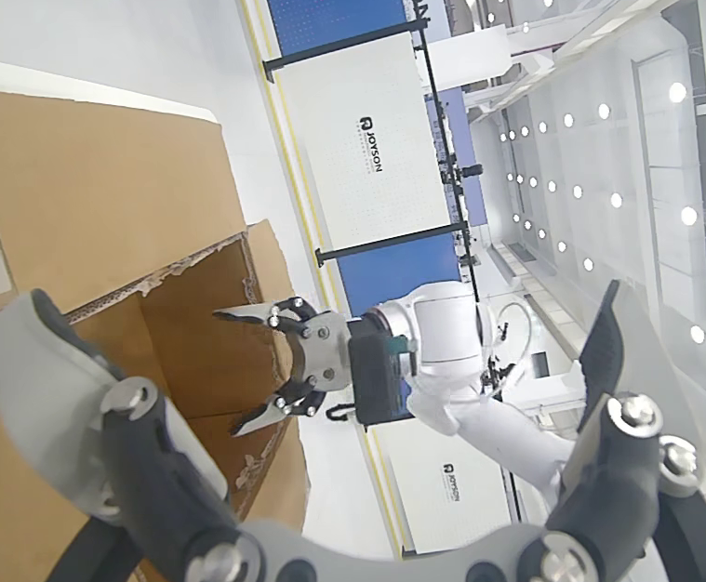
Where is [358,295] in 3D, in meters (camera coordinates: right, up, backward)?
(0.046, -0.031, -3.478)

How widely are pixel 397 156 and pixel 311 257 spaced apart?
966 mm

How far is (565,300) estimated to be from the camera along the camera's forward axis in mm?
6849

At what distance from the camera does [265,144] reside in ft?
9.29

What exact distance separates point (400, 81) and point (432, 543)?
149.26 inches

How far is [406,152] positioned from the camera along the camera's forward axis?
10.016ft

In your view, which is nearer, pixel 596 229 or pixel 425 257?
pixel 425 257

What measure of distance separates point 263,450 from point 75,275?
11.90 inches

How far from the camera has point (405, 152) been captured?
3054mm

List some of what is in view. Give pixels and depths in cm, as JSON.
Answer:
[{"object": "box", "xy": [85, 189], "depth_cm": 26.8}]

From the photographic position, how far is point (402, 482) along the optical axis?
150.23 inches

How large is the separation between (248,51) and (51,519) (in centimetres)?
307.5

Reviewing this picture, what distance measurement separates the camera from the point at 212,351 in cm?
55.9

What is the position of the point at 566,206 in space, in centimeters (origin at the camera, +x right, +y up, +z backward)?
(347.9, 137.2, -693.9)

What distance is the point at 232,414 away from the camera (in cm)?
57.9

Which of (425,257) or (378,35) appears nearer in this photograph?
(378,35)

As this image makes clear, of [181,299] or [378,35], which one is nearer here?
[181,299]

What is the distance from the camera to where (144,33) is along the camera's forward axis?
1747 millimetres
